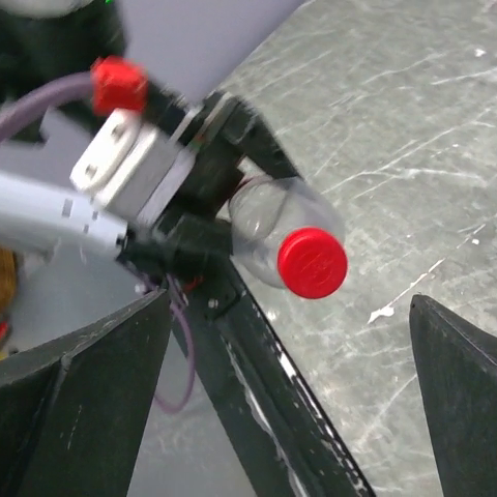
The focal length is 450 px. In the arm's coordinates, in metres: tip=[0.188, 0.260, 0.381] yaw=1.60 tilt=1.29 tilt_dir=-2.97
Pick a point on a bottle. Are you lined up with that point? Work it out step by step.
Bottle: pixel (286, 202)
Where the gripper would land if it went straight down: (471, 386)
Offset right in the image ≈ -0.043 m
Offset up in the image ≈ 0.080 m
Image right, in the arm's axes = (cos(yaw), sin(yaw)) = (cos(1.60), sin(1.60)) = (-0.029, 1.000)
Image up, in the arm's axes = (-sin(yaw), cos(yaw)) = (-1.000, -0.029)
Move = offset right × image right + offset up × image up = -0.043 × (-0.029, 1.000) + 0.080 × (-1.000, -0.029) = (-0.079, -0.045) m
New position = tip + move = (0.188, 0.260) + (-0.079, -0.045) = (0.109, 0.215) m
Length of the move = √((-0.079)² + (-0.045)²) = 0.091 m
Lined up (within 0.02 m)? 0.091 ≥ 0.02, so no
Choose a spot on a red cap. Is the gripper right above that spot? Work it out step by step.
Red cap: pixel (314, 263)
Where the gripper would land if it went straight down: (471, 386)
Offset right in the image ≈ -0.011 m
Offset up in the image ≈ 0.028 m
Image right, in the arm's axes = (cos(yaw), sin(yaw)) = (cos(1.60), sin(1.60)) = (-0.029, 1.000)
Image up, in the arm's axes = (-sin(yaw), cos(yaw)) = (-1.000, -0.029)
Move = offset right × image right + offset up × image up = -0.011 × (-0.029, 1.000) + 0.028 × (-1.000, -0.029) = (-0.028, -0.012) m
New position = tip + move = (0.188, 0.260) + (-0.028, -0.012) = (0.160, 0.248) m
Length of the move = √((-0.028)² + (-0.012)²) = 0.030 m
Lined up (within 0.02 m)? 0.030 ≥ 0.02, so no
